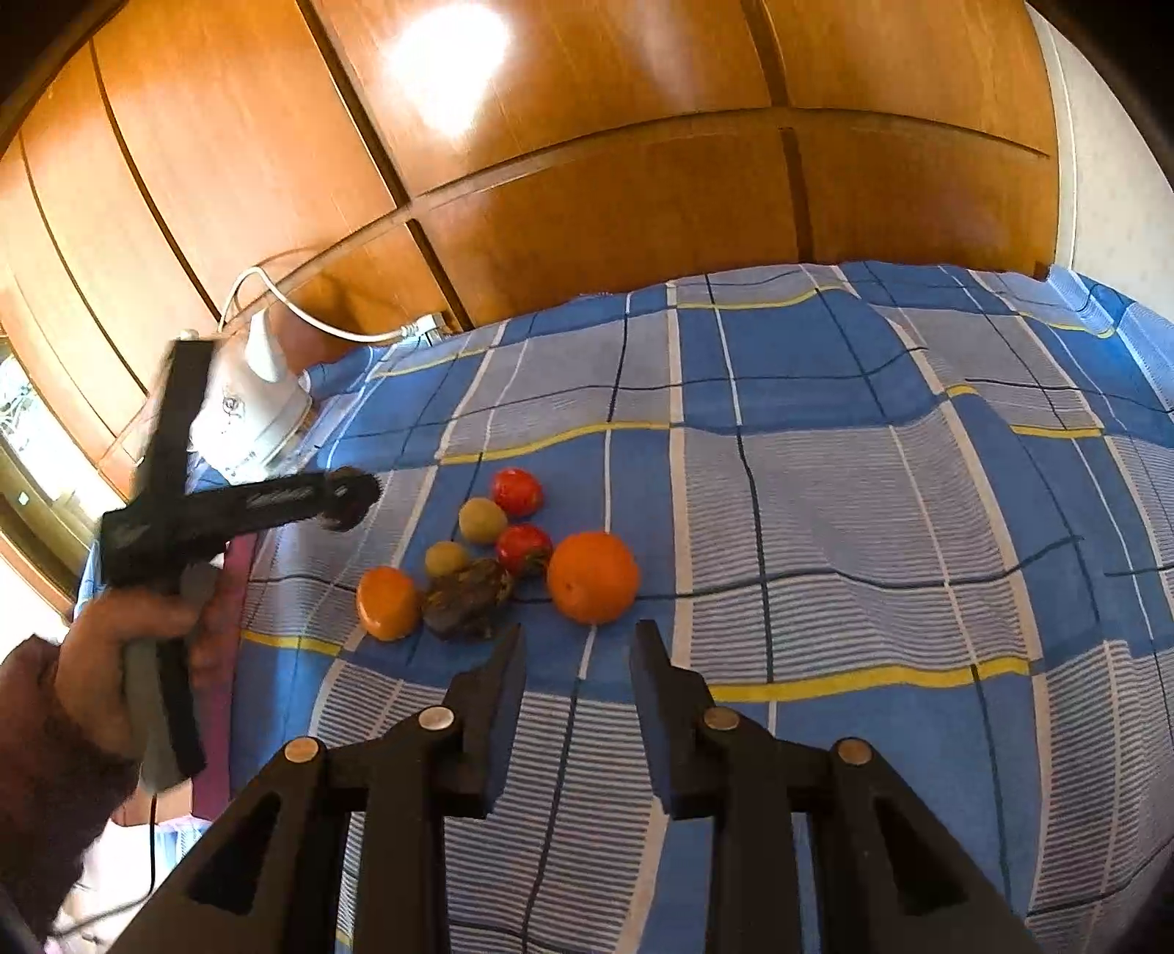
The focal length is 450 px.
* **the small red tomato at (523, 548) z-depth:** 21.2 centimetres
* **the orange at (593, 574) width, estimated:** 3.8 centimetres
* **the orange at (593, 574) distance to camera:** 17.7 centimetres
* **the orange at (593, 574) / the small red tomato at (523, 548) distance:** 4.8 centimetres
